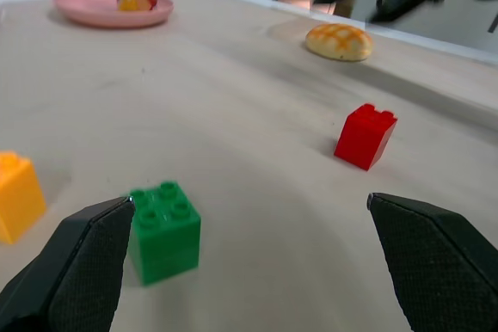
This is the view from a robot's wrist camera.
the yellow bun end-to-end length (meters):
0.093
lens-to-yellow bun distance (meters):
0.461
